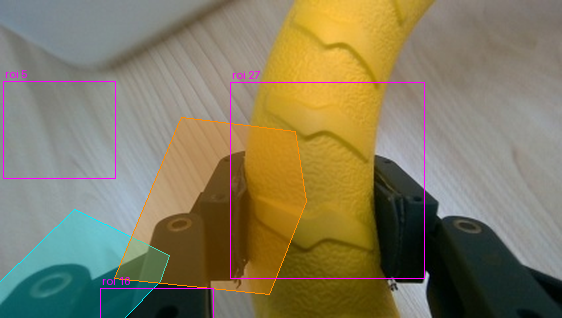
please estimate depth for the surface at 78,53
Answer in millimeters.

192

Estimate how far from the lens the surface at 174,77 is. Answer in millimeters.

206

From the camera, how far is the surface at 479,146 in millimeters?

160

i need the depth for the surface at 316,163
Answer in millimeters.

67

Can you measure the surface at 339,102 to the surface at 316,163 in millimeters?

15

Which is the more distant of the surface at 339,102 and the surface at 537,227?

surface at 537,227

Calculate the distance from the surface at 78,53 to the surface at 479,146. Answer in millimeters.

257

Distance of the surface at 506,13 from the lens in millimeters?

174

